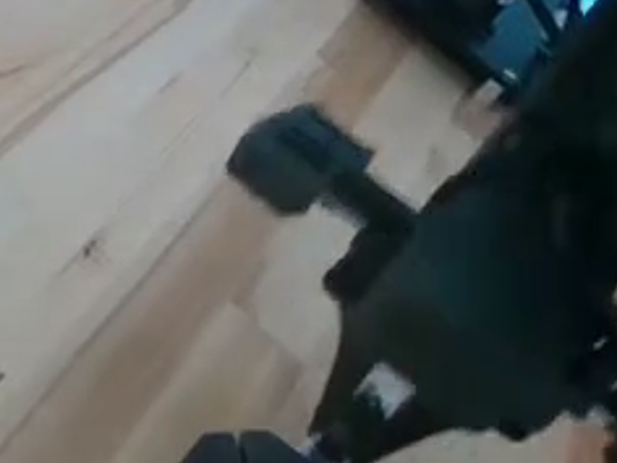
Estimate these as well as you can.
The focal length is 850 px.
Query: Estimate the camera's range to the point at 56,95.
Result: 37.6 cm.
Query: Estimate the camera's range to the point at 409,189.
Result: 48.5 cm.
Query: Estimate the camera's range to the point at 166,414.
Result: 31.5 cm.
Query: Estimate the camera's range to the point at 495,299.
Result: 22.2 cm.
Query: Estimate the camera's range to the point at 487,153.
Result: 26.1 cm.
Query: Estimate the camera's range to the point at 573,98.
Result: 24.4 cm.
